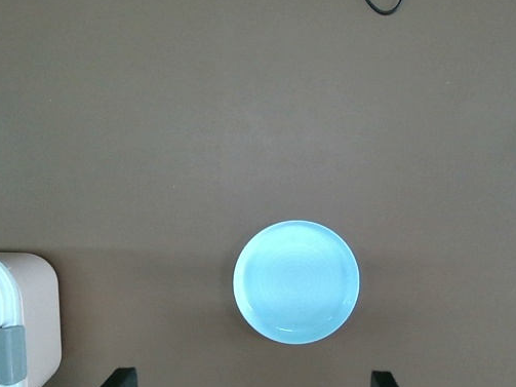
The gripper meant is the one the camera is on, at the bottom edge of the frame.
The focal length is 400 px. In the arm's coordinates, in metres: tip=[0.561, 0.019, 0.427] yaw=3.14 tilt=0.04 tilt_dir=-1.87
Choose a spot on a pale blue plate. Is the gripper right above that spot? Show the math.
Pale blue plate: pixel (295, 275)
Going straight down, the gripper lands at: (270, 253)
Error right in the picture ≈ 0.038 m
Error up in the picture ≈ -0.033 m
Picture right, in the arm's axes = (cos(yaw), sin(yaw)) = (cos(3.14), sin(3.14)) = (-1.000, 0.002)
Picture up, in the arm's axes = (-sin(yaw), cos(yaw)) = (-0.002, -1.000)
Move = error right × picture right + error up × picture up = 0.038 × (-1.000, 0.002) + (-0.033) × (-0.002, -1.000) = (-0.038, 0.033) m
Target = tip + move = (0.561, 0.019) + (-0.038, 0.033) = (0.523, 0.052) m
Distance to move = √((-0.038)² + 0.033²) = 0.050 m
Lined up (within 0.02 m)? 0.050 ≥ 0.02, so no
